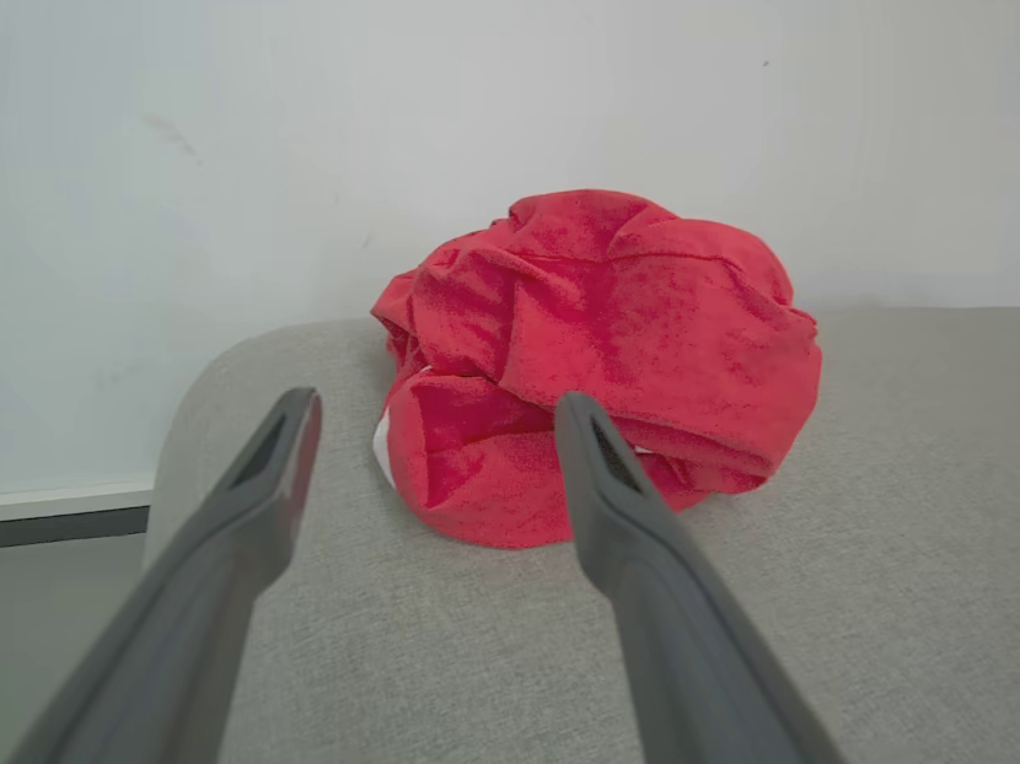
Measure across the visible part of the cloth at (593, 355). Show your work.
Real size ≈ 17.2 cm
Endpoints: (385, 410), (790, 305)
Size in the image = sqrt((790 - 385)^2 + (410 - 305)^2) = 418 px
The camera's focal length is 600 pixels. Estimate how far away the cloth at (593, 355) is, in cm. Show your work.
Depth = focal length * real size / size in the image = 600 * 17.2 / 418 = 24.7 cm
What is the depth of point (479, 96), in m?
0.503
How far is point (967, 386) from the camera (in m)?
0.406
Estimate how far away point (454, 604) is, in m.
0.238
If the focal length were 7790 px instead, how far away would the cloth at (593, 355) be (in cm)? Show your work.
Depth = focal length * real size / size in the image = 7790 * 17.2 / 418 = 320.5 cm
